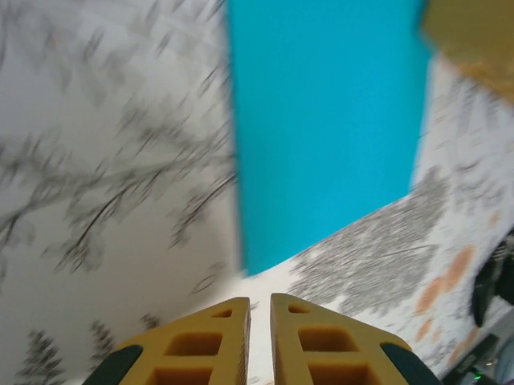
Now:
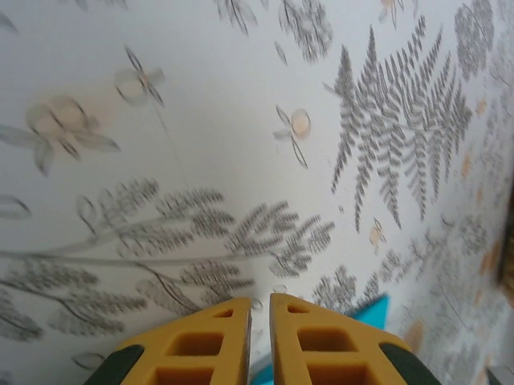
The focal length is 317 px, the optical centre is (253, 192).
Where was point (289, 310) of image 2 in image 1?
on the gripper
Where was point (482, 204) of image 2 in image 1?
out of view
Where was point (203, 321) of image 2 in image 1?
on the gripper
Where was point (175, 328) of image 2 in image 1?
on the gripper
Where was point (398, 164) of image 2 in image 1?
out of view
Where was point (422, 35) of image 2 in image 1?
out of view
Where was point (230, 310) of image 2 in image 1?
on the gripper
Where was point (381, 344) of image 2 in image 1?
on the gripper
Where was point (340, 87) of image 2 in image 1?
out of view
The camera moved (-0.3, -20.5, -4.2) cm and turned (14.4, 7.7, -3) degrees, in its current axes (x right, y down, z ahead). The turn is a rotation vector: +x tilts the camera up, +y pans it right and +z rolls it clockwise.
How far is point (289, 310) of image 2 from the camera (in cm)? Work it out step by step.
In image 1: it moves with the camera, so can't triangulate
Estimated depth ≈ 8.1 cm
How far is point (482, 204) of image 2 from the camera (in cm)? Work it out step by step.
In image 1: out of view, so can't triangulate
Estimated depth ≈ 27.1 cm
